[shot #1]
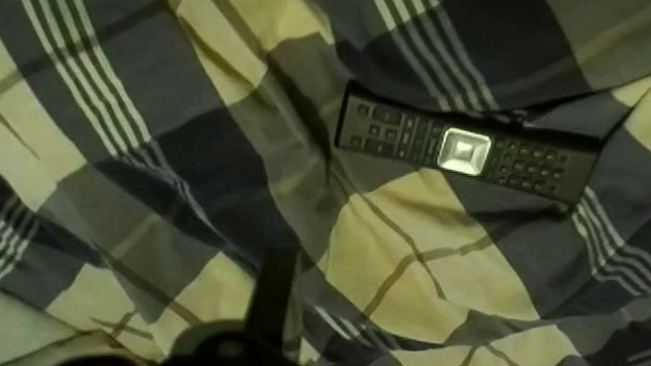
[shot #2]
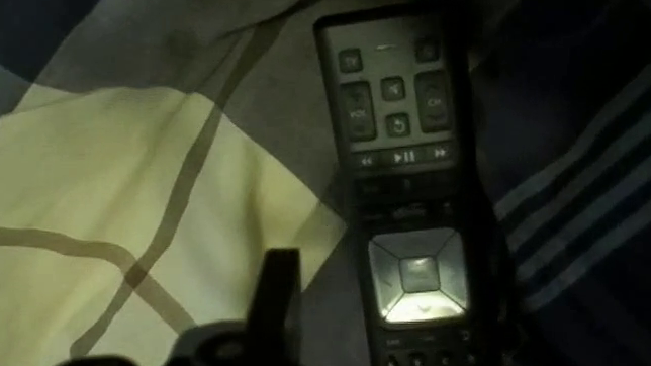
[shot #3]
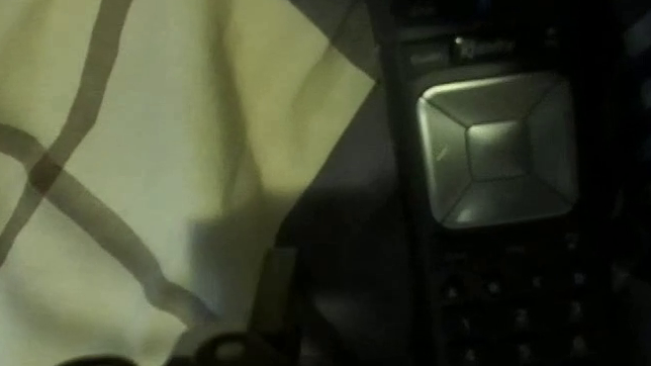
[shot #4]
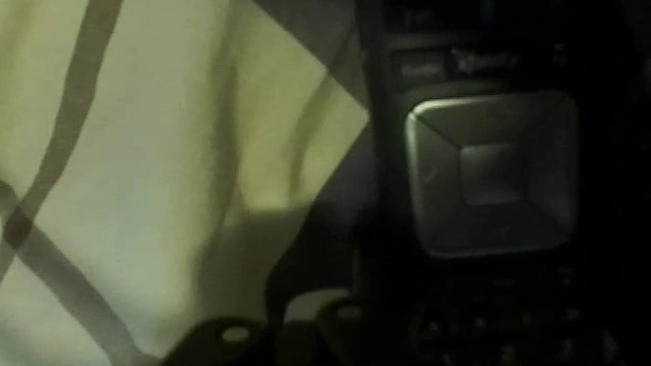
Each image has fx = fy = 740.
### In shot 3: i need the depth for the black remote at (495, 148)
0.161 metres.

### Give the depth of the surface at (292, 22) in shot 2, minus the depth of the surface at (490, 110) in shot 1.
-0.249 metres.

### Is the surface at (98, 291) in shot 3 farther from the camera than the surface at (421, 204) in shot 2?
No.

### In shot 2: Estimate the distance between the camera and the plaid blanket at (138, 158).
0.288 metres.

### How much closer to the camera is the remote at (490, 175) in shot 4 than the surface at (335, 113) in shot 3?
0.031 metres.

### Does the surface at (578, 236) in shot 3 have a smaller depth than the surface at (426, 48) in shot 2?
Yes.

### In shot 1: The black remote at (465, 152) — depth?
0.532 metres.

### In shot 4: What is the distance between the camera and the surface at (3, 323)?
0.175 metres.

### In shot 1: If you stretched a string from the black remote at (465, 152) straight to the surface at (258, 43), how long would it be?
0.167 metres.

